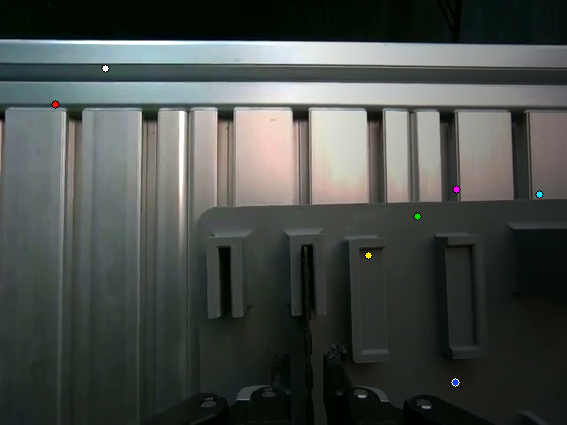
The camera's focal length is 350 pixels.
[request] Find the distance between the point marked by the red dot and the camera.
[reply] Approximately 0.181 m.
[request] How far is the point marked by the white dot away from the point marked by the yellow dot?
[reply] About 0.166 m, straight-line.
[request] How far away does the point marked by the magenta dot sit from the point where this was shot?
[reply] Around 0.186 m.
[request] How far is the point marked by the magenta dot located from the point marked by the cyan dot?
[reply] They're about 0.046 m apart.
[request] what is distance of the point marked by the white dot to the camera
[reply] Roughly 0.182 m from the viewpoint.
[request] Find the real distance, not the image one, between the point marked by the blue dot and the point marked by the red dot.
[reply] That's roughly 0.251 m.
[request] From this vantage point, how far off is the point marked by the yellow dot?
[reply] It's roughly 0.169 m from the lens.
